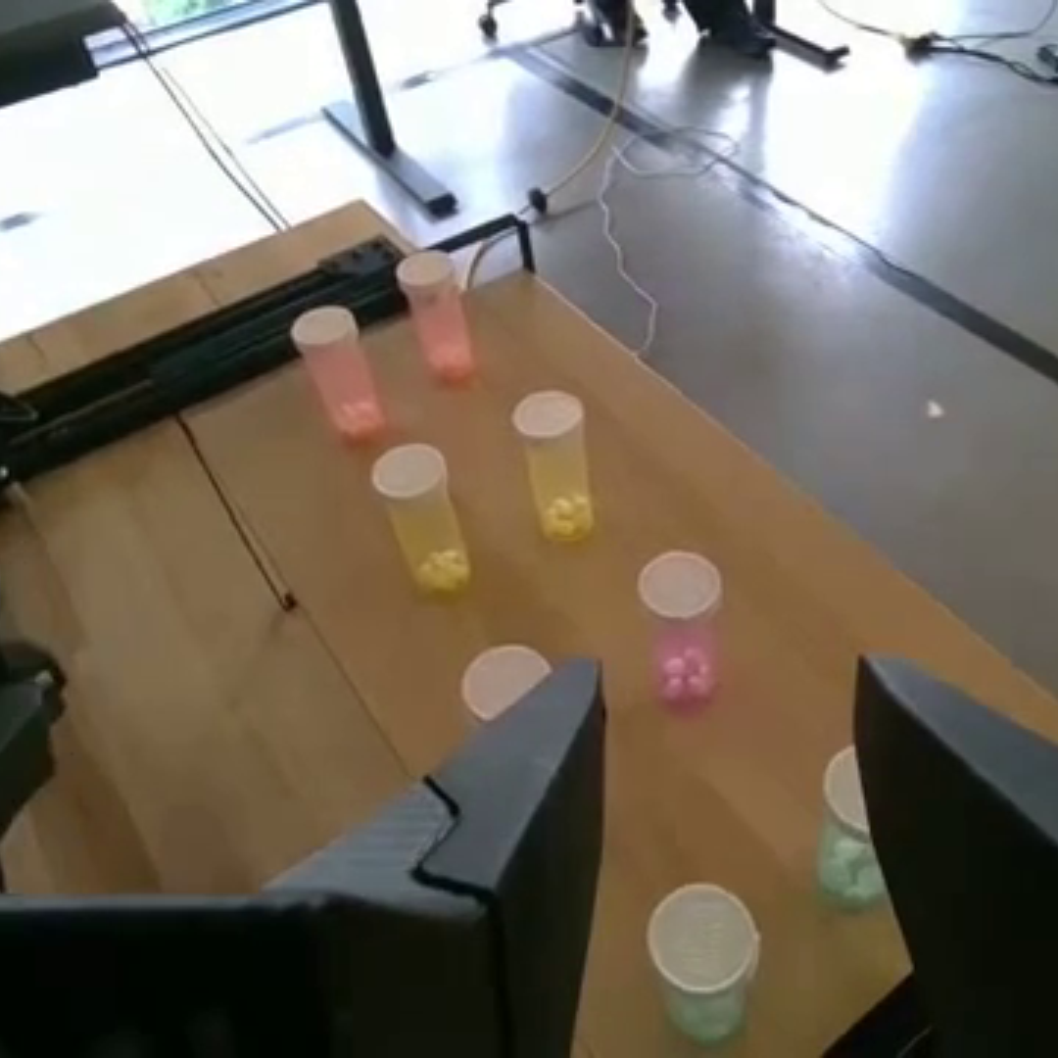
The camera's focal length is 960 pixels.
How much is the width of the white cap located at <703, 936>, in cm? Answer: 2.6 centimetres
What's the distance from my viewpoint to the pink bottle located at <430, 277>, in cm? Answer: 42.5 centimetres
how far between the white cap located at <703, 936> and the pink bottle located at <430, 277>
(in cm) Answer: 30.8 centimetres
